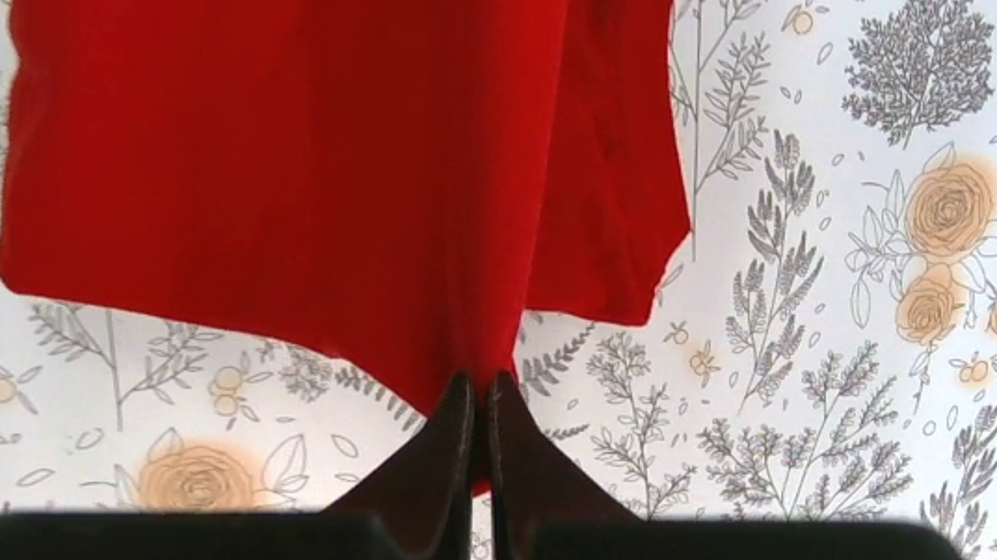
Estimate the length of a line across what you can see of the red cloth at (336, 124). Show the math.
Physical size ≈ 21.6 cm
Endpoints: (10, 124), (672, 124)
Size in the image = 672 - 10 = 662 px
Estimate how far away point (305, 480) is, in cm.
27.9
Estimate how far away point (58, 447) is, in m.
0.26
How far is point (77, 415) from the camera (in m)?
0.26
